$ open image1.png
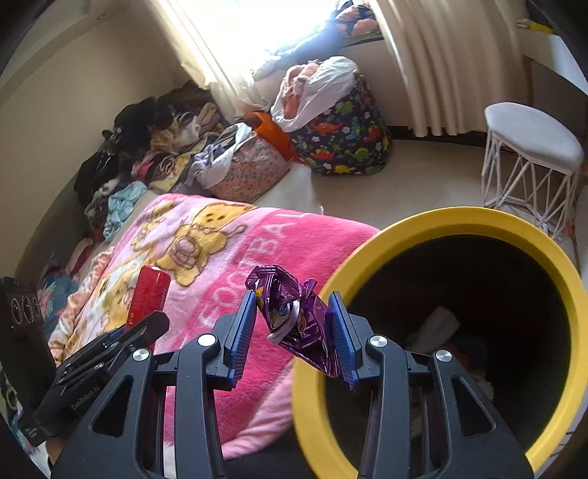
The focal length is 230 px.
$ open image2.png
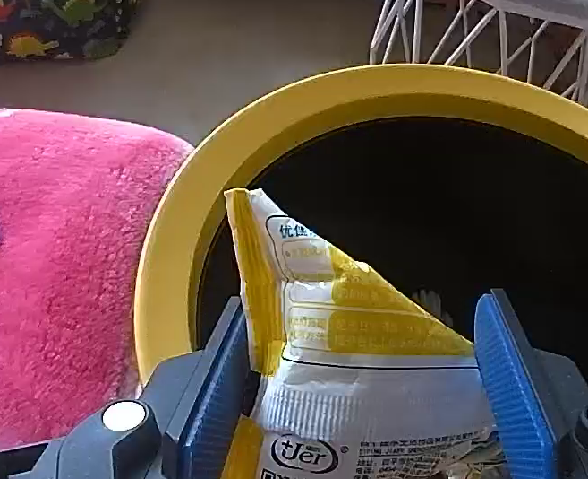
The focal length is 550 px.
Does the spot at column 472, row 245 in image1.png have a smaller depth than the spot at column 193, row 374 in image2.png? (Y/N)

N

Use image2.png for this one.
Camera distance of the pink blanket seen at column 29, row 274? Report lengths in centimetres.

20.7 cm

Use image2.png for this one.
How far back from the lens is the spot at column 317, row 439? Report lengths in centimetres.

9.9 cm

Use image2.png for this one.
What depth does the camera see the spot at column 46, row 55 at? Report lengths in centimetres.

104.1 cm

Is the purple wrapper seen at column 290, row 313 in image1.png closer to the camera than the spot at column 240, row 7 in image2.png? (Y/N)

Y

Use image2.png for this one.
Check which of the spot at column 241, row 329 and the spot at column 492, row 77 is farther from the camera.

The spot at column 492, row 77

